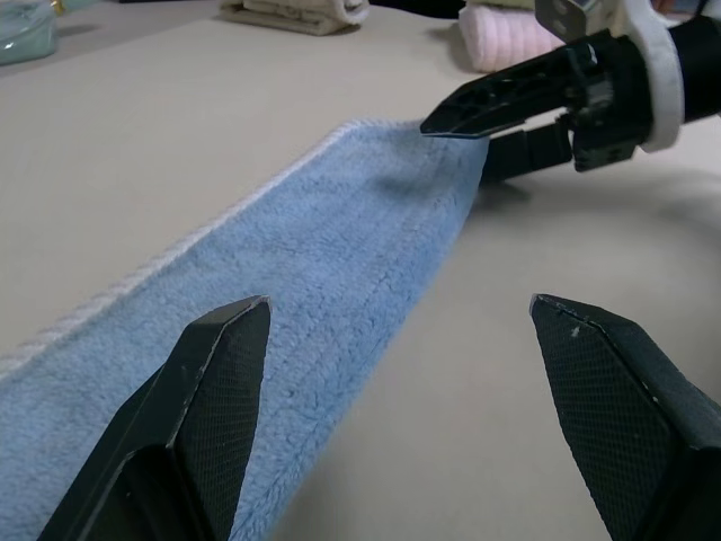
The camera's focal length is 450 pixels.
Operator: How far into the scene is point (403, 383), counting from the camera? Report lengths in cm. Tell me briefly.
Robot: Point (403, 383) lies at roughly 16.6 centimeters from the camera.
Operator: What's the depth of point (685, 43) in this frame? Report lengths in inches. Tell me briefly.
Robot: From the lens, point (685, 43) is about 7.8 inches away.
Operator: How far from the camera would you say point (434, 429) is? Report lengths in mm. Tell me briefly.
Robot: The camera sees point (434, 429) at a depth of 153 millimeters.
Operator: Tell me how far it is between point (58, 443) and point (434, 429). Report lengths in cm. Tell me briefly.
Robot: Straight-line distance, point (58, 443) to point (434, 429): 12.2 centimeters.
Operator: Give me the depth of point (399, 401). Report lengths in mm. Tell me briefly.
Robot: From where the picture was taken, point (399, 401) is about 160 millimeters away.
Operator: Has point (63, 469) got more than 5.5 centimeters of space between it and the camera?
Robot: Yes
